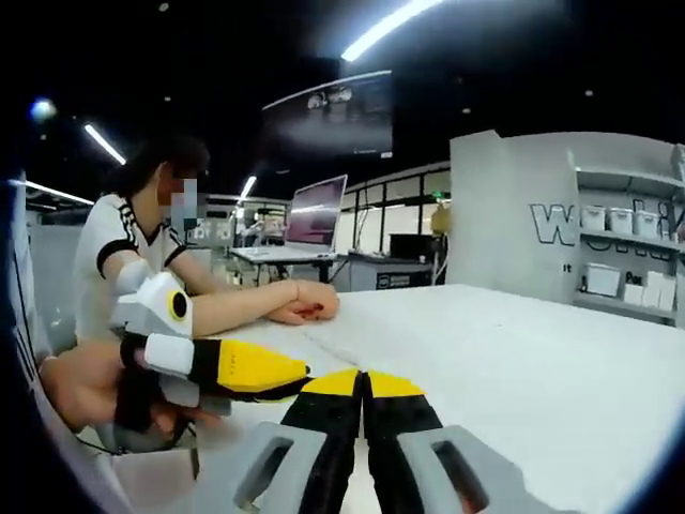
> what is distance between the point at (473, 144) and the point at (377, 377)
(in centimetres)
About 329.9 cm.
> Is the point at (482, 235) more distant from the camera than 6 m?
No
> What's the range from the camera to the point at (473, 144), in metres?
The camera is 2.430 m from the point at (473, 144).
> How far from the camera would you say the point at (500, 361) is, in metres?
It's 0.293 m away.
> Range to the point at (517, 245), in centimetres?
That's 215.1 cm.
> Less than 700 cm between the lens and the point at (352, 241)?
Yes
